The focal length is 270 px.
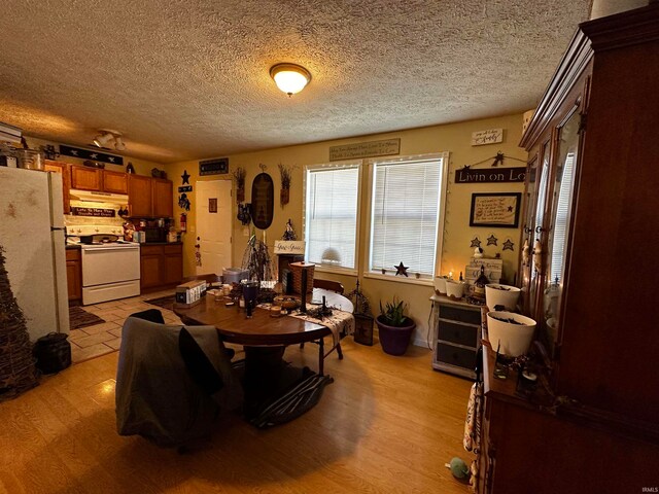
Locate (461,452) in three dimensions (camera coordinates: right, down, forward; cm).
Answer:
(82, 127, 170)

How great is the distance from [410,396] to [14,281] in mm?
3461

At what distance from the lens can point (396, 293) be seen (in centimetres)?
328

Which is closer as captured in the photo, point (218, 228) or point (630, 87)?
point (630, 87)

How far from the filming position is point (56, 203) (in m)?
2.56

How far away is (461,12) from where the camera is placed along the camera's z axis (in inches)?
54.1

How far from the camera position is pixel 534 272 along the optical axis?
1.38 metres

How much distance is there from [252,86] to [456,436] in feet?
9.74

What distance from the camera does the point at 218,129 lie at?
3.26 meters

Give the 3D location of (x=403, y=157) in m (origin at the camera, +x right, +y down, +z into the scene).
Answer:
(0.84, -1.02, 3.14)

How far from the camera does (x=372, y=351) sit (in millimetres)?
3016

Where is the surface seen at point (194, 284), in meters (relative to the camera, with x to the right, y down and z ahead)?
(-1.09, 0.30, 2.22)

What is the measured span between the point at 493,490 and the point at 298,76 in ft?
7.74

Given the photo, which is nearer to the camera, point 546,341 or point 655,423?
point 655,423

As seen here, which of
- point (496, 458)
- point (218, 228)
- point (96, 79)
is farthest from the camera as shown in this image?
point (218, 228)

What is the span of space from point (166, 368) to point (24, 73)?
8.21 ft

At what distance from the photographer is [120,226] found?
4.97 metres

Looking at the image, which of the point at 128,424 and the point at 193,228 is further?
the point at 193,228

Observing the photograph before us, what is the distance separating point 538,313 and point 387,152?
2.43 m

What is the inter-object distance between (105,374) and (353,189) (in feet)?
10.2

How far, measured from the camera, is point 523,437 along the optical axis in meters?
0.91

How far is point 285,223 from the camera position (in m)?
4.09

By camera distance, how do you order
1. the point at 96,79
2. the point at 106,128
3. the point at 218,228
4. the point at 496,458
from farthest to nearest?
the point at 218,228 → the point at 106,128 → the point at 96,79 → the point at 496,458
